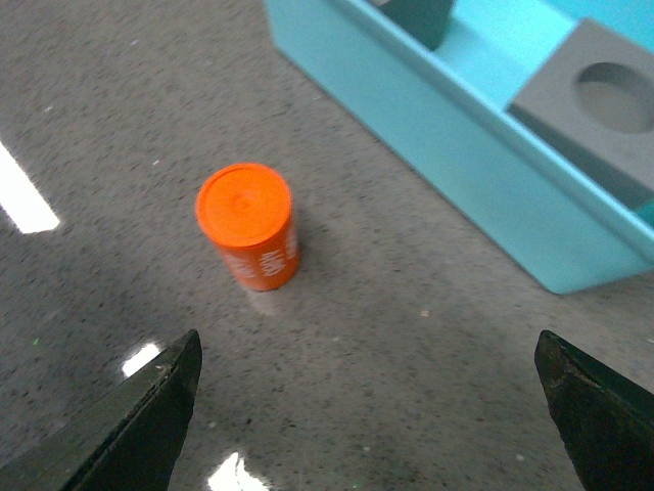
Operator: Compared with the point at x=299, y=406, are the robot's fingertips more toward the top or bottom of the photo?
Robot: Top.
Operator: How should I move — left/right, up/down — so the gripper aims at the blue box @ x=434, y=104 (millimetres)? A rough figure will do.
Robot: 51 millimeters right, then 27 millimeters up.
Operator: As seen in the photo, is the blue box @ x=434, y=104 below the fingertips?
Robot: No.
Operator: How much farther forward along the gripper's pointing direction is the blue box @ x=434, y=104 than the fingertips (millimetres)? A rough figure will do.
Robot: Approximately 160 millimeters.
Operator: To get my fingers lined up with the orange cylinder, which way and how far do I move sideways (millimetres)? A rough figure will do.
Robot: 49 millimeters left.
